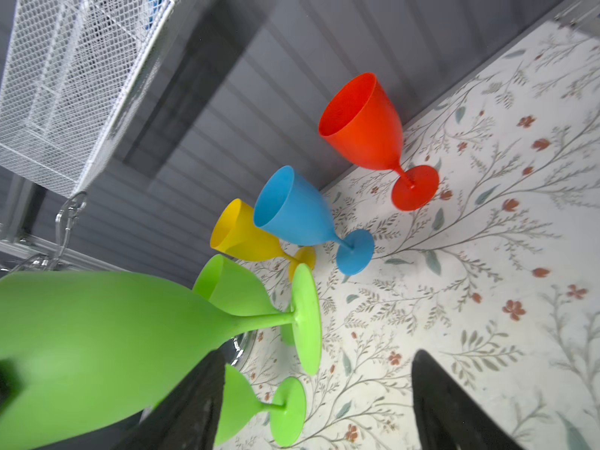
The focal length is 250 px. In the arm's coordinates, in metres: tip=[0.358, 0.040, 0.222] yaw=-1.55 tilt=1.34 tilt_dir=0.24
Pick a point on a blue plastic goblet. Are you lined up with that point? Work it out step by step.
Blue plastic goblet: at (292, 213)
Where the gripper would land, going straight down: (490, 427)
Gap right in the picture ≈ -0.086 m
Gap up in the picture ≈ 0.180 m
Picture right, in the arm's axes = (cos(yaw), sin(yaw)) = (cos(-1.55), sin(-1.55)) = (0.021, -1.000)
Picture up, in the arm's axes = (-sin(yaw), cos(yaw)) = (1.000, 0.021)
Move = gap right × picture right + gap up × picture up = -0.086 × (0.021, -1.000) + 0.180 × (1.000, 0.021) = (0.178, 0.090) m
New position = tip + move = (0.358, 0.040) + (0.178, 0.090) = (0.536, 0.130) m
Distance to move = √(0.178² + 0.090²) = 0.199 m
Lined up (within 0.02 m)? 0.199 ≥ 0.02, so no
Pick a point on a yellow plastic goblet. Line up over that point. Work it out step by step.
Yellow plastic goblet: at (239, 239)
Where the gripper would land, going straight down: (490, 427)
Gap right in the picture ≈ -0.209 m
Gap up in the picture ≈ 0.216 m
Picture right, in the arm's axes = (cos(yaw), sin(yaw)) = (cos(-1.55), sin(-1.55)) = (0.021, -1.000)
Picture up, in the arm's axes = (-sin(yaw), cos(yaw)) = (1.000, 0.021)
Move = gap right × picture right + gap up × picture up = -0.209 × (0.021, -1.000) + 0.216 × (1.000, 0.021) = (0.212, 0.214) m
New position = tip + move = (0.358, 0.040) + (0.212, 0.214) = (0.570, 0.254) m
Distance to move = √(0.212² + 0.214²) = 0.301 m
Lined up already (within 0.02 m)? 0.301 ≥ 0.02, so no
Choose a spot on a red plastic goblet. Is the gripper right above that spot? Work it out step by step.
Red plastic goblet: at (359, 125)
Where the gripper would land, going straight down: (490, 427)
Gap right in the picture ≈ 0.022 m (measured in the arm's xy plane; from this camera angle, the point appears left of the landing spot)
Gap up in the picture ≈ 0.219 m
Picture right, in the arm's axes = (cos(yaw), sin(yaw)) = (cos(-1.55), sin(-1.55)) = (0.021, -1.000)
Picture up, in the arm's axes = (-sin(yaw), cos(yaw)) = (1.000, 0.021)
Move = gap right × picture right + gap up × picture up = 0.022 × (0.021, -1.000) + 0.219 × (1.000, 0.021) = (0.219, -0.017) m
New position = tip + move = (0.358, 0.040) + (0.219, -0.017) = (0.577, 0.023) m
Distance to move = √(0.219² + (-0.017)²) = 0.220 m
Lined up (within 0.02 m)? 0.220 ≥ 0.02, so no
